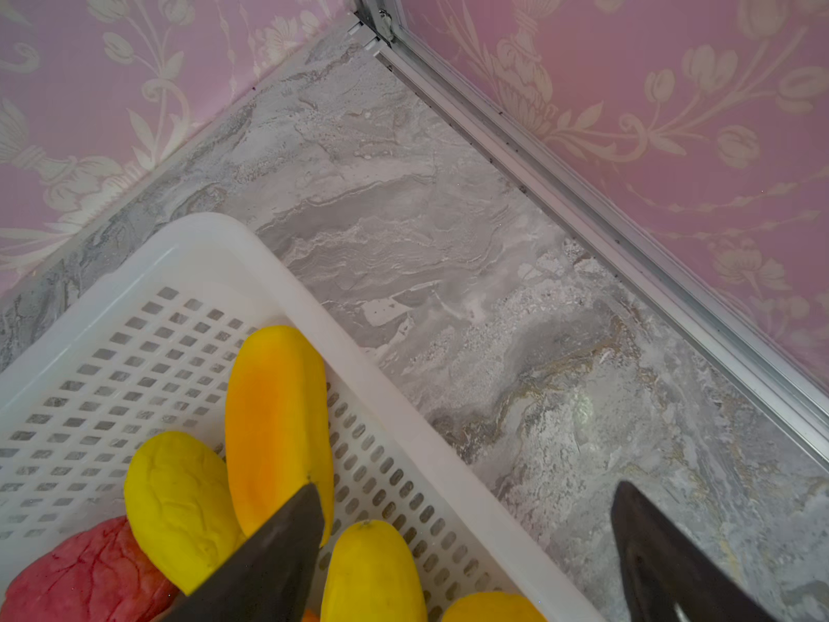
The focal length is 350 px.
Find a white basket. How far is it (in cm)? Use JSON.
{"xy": [124, 374], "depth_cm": 19.3}
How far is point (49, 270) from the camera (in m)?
0.314
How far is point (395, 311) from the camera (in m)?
0.261
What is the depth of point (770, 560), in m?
0.196
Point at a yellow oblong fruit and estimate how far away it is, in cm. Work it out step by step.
Position in the image: (372, 581)
Opposite edges: (328, 571), (417, 571)
Size in the image = 417 − 328 = 89 px
Actual size ≈ 4.6 cm
Depth = focal length × actual size ÷ size in the image = 350 × 4.6 ÷ 89 = 18.1 cm
